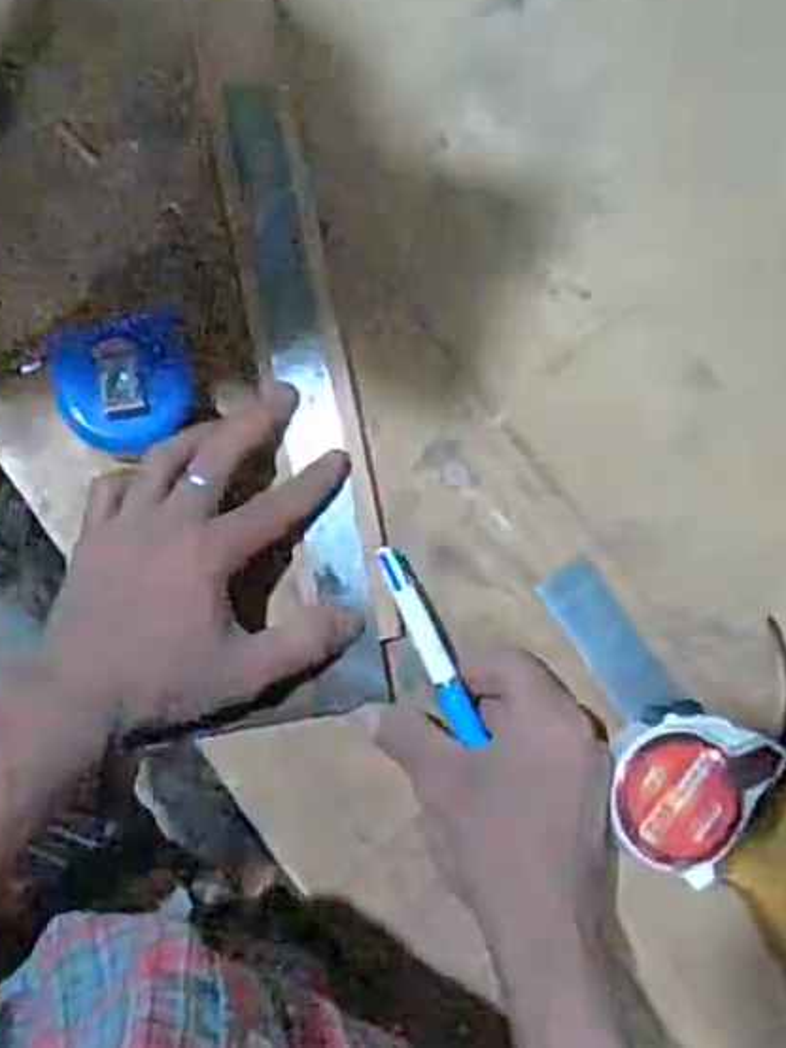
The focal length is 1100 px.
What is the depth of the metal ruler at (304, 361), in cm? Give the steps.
Endpoints: (265, 87), (378, 635)
Actual size ≈ 26.8 cm
Size in the image = sqrt((378 - 265)^2 + (635 - 87)^2) = 560 px
Depth = focal length * actual size / size in the image = 1100 * 26.8 / 560 = 52.6 cm
